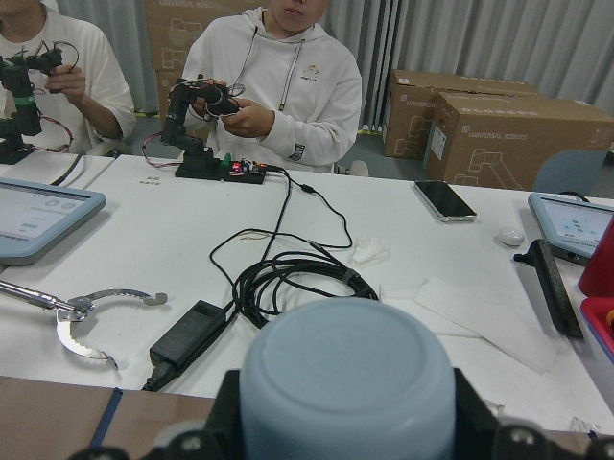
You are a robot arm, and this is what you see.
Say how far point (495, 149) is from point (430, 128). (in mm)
472 millimetres.

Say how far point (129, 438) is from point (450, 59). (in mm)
3119 millimetres.

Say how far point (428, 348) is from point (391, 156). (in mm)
2893 millimetres.

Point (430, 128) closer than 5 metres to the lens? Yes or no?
Yes.

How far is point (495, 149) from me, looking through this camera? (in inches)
96.1 inches.

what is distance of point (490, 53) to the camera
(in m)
2.981 metres.

